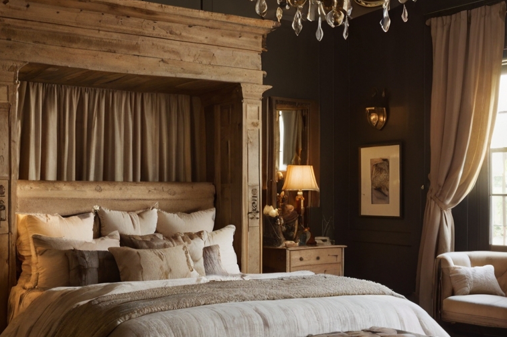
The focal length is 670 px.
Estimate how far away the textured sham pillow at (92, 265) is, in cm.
439.1
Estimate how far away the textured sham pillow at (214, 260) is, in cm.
487.9
